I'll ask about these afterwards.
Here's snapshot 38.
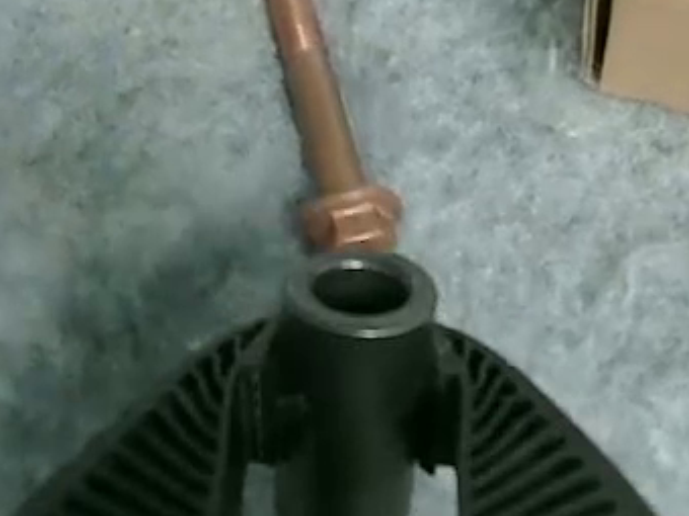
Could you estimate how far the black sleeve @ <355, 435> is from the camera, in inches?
roughly 4.7 in
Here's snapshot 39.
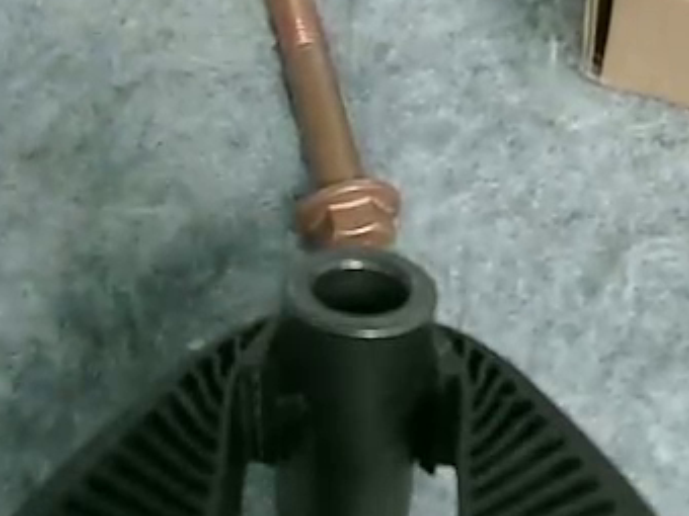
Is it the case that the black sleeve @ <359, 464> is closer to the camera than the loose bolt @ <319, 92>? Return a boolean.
true
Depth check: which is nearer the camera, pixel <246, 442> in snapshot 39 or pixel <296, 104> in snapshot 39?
pixel <246, 442> in snapshot 39
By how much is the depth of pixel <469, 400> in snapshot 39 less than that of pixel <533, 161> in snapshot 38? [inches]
2.8 in
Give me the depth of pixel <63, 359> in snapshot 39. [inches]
roughly 7.3 in
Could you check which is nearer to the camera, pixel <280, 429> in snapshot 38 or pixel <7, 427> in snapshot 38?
pixel <280, 429> in snapshot 38
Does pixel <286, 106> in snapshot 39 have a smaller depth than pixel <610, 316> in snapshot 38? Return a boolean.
false
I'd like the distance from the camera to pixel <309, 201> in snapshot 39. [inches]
roughly 6.9 in
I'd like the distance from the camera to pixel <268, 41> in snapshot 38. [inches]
roughly 8.1 in
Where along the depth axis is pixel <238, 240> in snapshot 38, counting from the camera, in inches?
roughly 7.4 in
